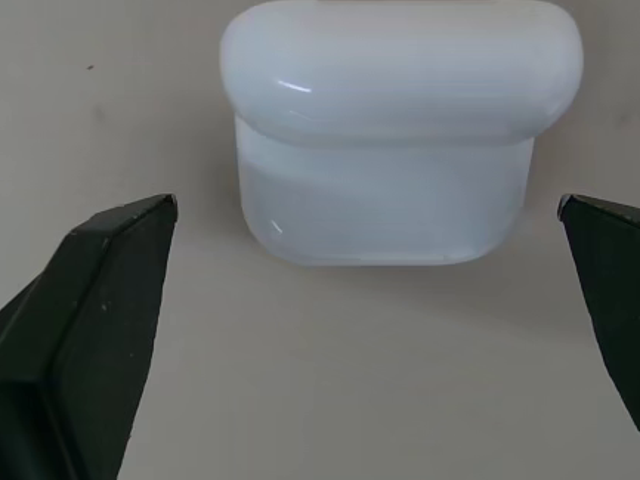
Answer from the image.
open gripper how much for the small rounded white plastic case? Answer in cm.
~4.9 cm.
distance from camera to the small rounded white plastic case? Answer in cm.
~8.0 cm.
